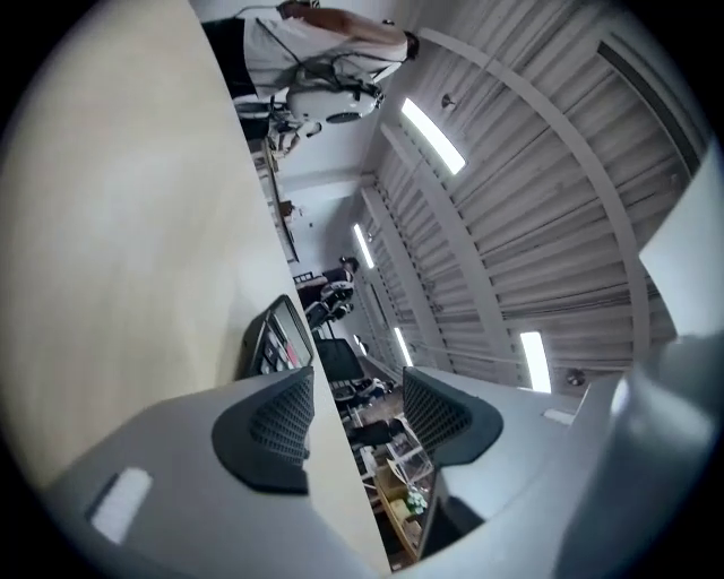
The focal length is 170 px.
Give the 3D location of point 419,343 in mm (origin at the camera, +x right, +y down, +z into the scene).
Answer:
(1579, 1467, 4207)

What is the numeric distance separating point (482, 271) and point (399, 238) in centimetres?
210.9

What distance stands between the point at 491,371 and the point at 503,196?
9.071 ft

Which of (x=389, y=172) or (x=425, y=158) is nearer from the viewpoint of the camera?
(x=425, y=158)

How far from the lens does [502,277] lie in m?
1.852

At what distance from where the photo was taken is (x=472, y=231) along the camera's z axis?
208.7 cm

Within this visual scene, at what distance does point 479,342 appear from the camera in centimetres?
257.9

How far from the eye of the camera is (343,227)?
4.676 meters

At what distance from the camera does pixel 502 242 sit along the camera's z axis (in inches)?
67.43

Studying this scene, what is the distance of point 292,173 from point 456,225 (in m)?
3.268

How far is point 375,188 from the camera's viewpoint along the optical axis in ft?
13.197

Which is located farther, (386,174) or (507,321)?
(386,174)

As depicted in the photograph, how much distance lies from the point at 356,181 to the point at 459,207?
2568mm

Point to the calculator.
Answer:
(278, 336)

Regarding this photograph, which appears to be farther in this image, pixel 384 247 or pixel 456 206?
pixel 384 247

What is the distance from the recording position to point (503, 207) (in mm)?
1540

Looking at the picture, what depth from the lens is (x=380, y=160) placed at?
11.195 feet

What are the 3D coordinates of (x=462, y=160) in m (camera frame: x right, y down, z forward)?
(0.990, -1.224, 1.262)
